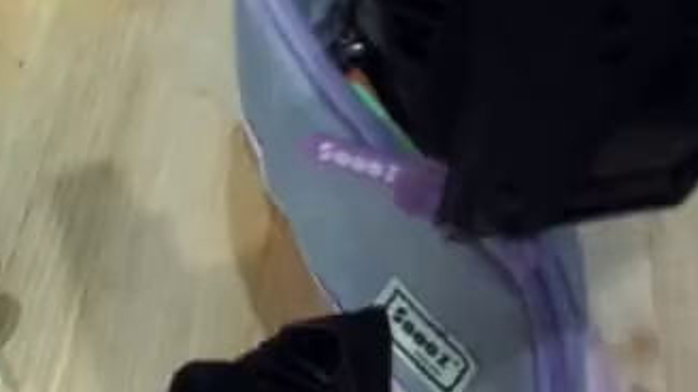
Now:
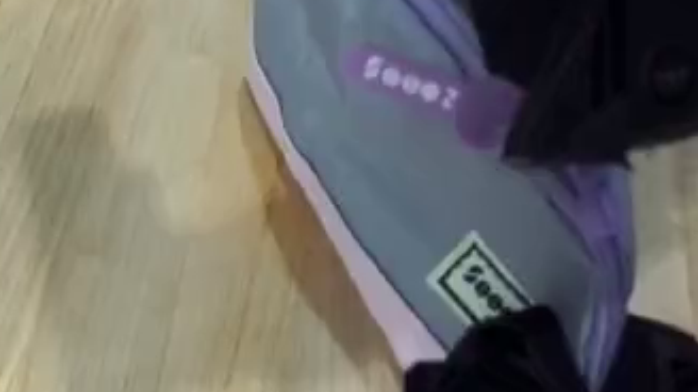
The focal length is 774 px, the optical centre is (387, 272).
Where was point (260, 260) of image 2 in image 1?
[262, 286]
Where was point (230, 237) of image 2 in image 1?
[235, 266]
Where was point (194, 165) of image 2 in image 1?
[201, 201]
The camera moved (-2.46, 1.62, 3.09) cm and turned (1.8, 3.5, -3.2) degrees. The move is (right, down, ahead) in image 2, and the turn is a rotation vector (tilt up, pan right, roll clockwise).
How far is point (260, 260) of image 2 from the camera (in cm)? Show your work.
Same point in image 1: (262, 286)
Lens distortion: small
Without the rotation = (262, 286) rotated by (-1.8, -3.5, 3.2) degrees = (212, 302)
Disparity in x = 212 - 260 = -48 px
Pixels from centre = 212 - 387 = -175 px
Depth = (focal length × move right - pixels from centre × move ahead) / disparity = (774 × (-2.46) - (-175) × 3.09) / (-48) = (-1904.04 - (-540.75)) / (-48) = -1363.29 / (-48) = 28.4 cm
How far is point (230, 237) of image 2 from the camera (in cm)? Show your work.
Same point in image 1: (235, 266)
Lens distortion: small
Without the rotation = (235, 266) rotated by (-1.8, -3.5, 3.2) degrees = (185, 280)
Disparity in x = 185 - 230 = -45 px
Pixels from centre = 185 - 387 = -202 px
Depth = (focal length × move right - pixels from centre × move ahead) / disparity = (774 × (-2.46) - (-202) × 3.09) / (-45) = (-1904.04 - (-624.18)) / (-45) = -1279.86 / (-45) = 28.4 cm
